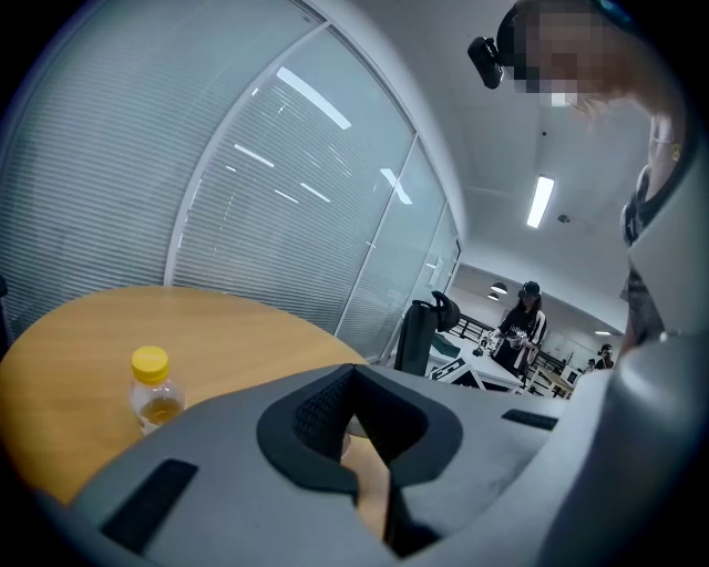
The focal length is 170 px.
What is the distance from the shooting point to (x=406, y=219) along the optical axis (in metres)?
1.462

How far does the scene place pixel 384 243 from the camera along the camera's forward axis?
1368 mm

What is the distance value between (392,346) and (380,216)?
5.851 feet

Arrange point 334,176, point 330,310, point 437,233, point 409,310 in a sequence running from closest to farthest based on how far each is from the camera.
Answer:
point 409,310
point 334,176
point 330,310
point 437,233

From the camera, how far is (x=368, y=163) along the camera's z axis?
3.161 ft

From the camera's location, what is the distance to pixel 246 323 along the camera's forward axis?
54.0cm

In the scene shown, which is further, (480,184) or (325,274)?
(480,184)

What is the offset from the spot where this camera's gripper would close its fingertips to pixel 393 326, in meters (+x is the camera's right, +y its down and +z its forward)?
(0.498, 0.496, 1.987)

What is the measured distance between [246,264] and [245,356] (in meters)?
0.496

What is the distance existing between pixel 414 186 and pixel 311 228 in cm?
111.7

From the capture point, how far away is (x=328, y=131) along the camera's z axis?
0.712 meters

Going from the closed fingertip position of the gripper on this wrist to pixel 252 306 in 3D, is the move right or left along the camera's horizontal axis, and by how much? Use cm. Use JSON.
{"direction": "left", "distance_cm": 48.1}

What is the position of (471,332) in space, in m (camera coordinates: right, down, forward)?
(2.752, 1.159, 3.402)

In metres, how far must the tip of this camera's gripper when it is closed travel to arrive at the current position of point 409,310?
0.539

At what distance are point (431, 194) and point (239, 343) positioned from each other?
207.4 centimetres

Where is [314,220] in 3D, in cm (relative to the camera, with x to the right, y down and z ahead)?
(-22.6, -35.0, 88.0)

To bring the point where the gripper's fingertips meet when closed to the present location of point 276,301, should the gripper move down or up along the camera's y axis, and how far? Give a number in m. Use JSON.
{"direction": "down", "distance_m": 0.049}

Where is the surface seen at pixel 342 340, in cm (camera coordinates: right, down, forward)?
(-10.7, 50.9, 145.0)

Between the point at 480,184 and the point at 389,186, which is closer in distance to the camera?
the point at 389,186

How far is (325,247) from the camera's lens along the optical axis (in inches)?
39.26

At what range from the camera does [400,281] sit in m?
1.796

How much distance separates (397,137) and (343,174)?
636 mm

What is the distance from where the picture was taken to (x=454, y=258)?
3.186 m

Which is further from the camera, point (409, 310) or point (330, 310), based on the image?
point (330, 310)

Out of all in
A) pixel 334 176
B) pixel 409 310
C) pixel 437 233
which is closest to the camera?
pixel 409 310

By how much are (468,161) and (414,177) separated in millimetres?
1827

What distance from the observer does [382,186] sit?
44.42 inches
